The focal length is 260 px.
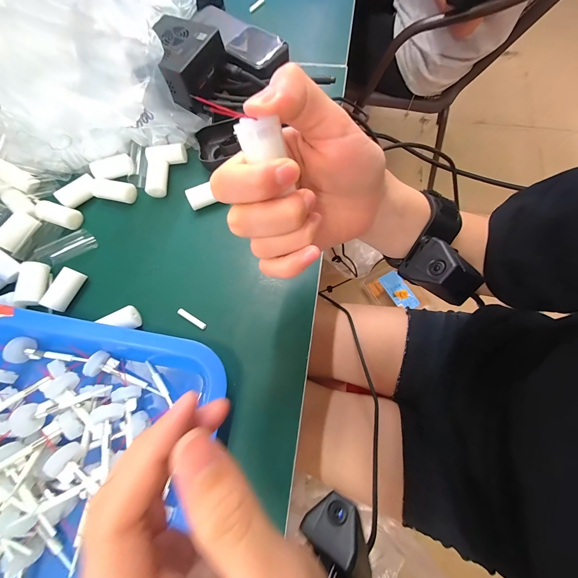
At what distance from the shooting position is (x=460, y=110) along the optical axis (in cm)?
137.4

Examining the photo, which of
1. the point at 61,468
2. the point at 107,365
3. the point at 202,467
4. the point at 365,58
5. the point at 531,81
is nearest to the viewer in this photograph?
the point at 202,467

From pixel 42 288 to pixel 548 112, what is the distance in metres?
2.157

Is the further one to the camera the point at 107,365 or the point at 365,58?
the point at 365,58

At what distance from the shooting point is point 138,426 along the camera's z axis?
202 millimetres

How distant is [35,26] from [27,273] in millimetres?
253

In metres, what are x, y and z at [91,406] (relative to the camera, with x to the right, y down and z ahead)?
(-0.154, 0.091, 0.203)

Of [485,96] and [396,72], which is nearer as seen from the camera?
[396,72]

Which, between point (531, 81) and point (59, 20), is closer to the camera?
point (59, 20)

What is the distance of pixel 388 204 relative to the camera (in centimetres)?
17.9

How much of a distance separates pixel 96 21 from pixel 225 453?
419 mm

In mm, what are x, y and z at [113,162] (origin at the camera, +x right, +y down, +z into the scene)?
(-199, -144, 296)

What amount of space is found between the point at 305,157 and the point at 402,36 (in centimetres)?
80.0

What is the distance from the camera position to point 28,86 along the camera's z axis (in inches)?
10.92

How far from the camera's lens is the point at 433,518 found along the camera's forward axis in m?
0.333

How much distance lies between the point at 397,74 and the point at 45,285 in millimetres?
946

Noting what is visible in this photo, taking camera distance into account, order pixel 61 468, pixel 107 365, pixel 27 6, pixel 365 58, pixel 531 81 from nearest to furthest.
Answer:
pixel 61 468 → pixel 107 365 → pixel 27 6 → pixel 365 58 → pixel 531 81

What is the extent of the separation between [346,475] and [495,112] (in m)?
1.920

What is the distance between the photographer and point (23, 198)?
0.937 ft

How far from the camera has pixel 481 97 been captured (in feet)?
4.590

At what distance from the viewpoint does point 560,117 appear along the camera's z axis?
4.436 feet

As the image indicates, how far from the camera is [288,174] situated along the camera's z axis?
11.8 cm

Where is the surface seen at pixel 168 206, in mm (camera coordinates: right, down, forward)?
(-135, -93, 293)
